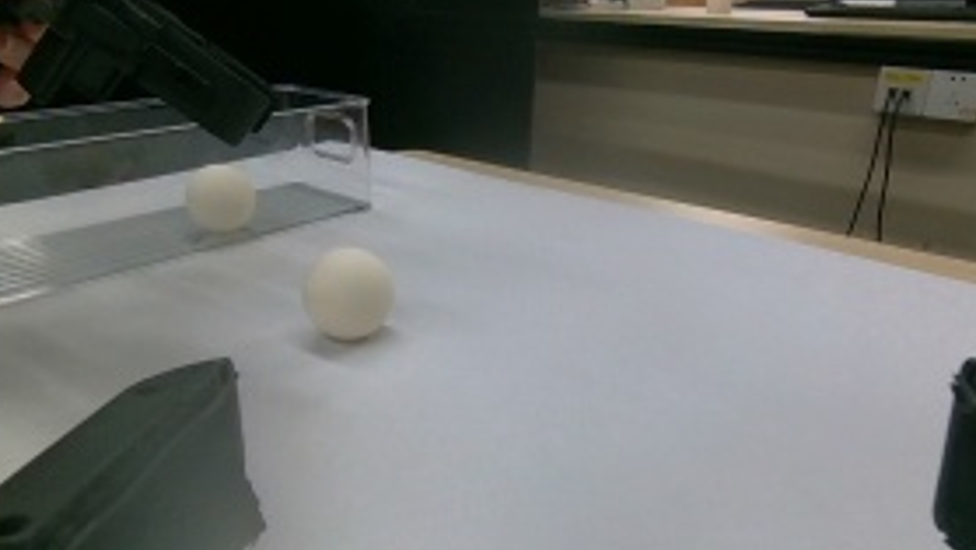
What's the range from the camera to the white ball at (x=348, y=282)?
Approximately 31.9 cm.
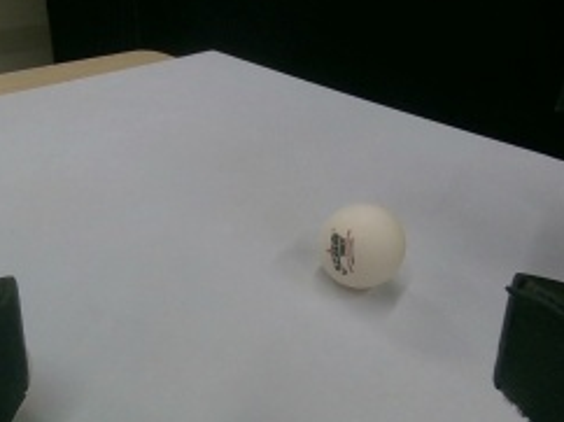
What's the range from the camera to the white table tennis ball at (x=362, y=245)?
Approximately 22.0 cm.
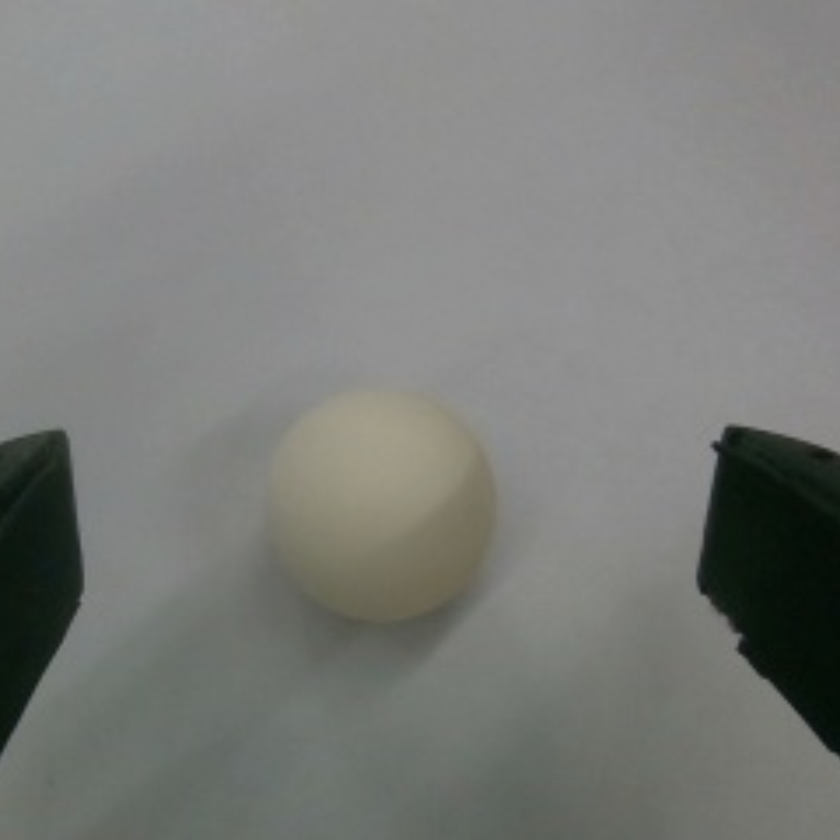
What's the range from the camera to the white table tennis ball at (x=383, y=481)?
Approximately 11.6 cm.
